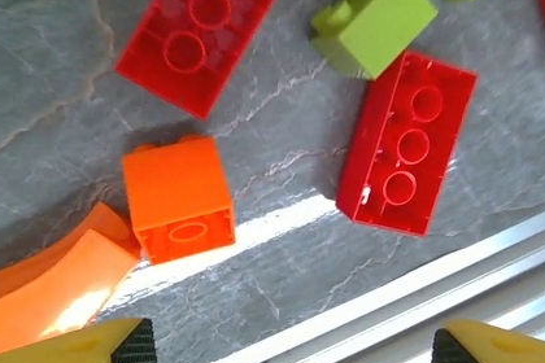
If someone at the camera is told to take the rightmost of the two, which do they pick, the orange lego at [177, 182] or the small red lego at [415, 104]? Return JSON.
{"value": "the small red lego"}
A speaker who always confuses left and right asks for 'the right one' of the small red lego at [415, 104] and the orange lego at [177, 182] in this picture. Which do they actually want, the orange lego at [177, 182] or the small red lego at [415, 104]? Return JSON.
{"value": "the orange lego"}
